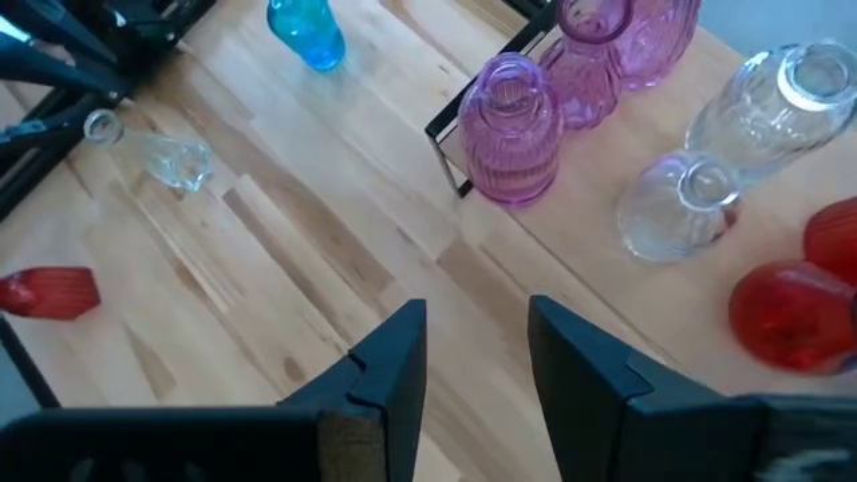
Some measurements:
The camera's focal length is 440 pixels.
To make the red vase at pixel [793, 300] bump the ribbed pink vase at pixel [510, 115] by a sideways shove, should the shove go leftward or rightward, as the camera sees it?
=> Leftward.
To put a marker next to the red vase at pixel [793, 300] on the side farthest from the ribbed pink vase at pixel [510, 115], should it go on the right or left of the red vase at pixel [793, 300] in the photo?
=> Right.
